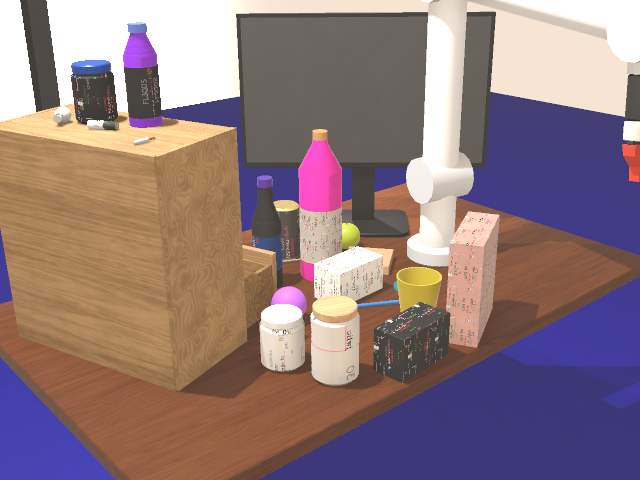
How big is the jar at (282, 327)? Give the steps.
True size: about 11.1 cm
Opposite edges: (282, 304), (282, 371)
Size in pixels = 371 - 304 = 67 px
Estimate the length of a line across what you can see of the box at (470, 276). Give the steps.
True size: about 24.6 cm
Opposite edges: (465, 345), (476, 212)
Size in pixels = sqrt((476 - 465)^2 + (345 - 212)^2) = 133 px
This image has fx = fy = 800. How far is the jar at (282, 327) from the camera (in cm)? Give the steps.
Depth = focal length * true size / size in pixels = 800 * 11.1 / 67 = 132.5 cm
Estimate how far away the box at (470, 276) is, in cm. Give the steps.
Depth = focal length * true size / size in pixels = 800 * 24.6 / 133 = 148.0 cm
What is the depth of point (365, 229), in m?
1.912
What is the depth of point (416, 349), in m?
1.301
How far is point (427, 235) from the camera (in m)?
1.734
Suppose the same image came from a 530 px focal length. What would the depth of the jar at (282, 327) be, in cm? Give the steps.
Depth = focal length * true size / size in pixels = 530 * 11.1 / 67 = 87.8 cm
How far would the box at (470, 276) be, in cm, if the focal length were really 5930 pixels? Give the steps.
Depth = focal length * true size / size in pixels = 5930 * 24.6 / 133 = 1096.8 cm
